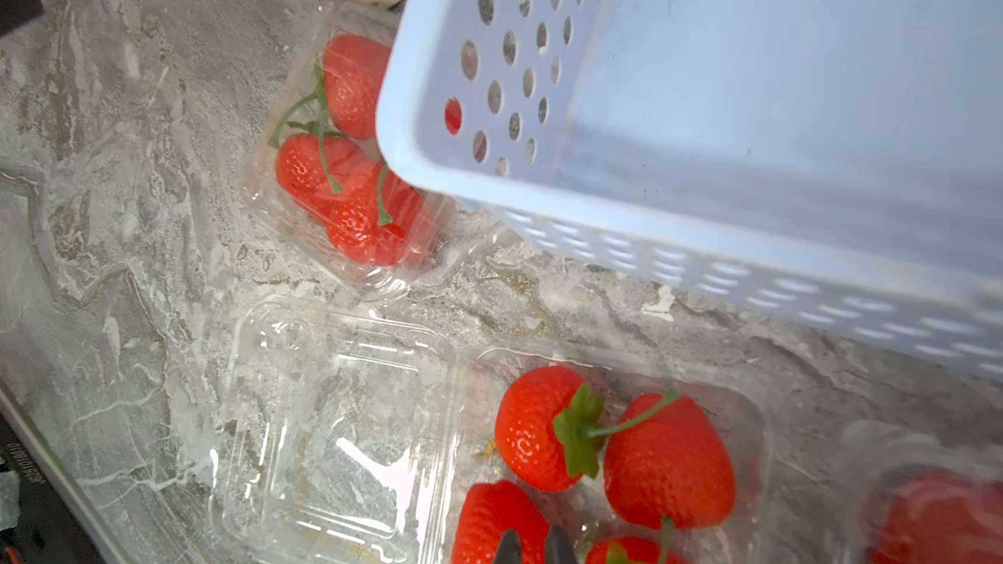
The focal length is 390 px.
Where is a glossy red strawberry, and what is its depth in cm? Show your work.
Position in the image: (355, 58)
Edge pixels: (342, 131), (359, 36)
Apparent size = sqrt((359 - 342)^2 + (131 - 36)^2) = 97 px
Physical size ≈ 3.9 cm
Depth = focal length * physical size / apparent size = 390 * 3.9 / 97 = 15.7 cm
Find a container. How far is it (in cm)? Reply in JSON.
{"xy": [844, 160], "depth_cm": 13.7}
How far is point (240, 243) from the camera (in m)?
0.226
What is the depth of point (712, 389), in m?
0.144
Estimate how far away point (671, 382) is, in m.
0.148
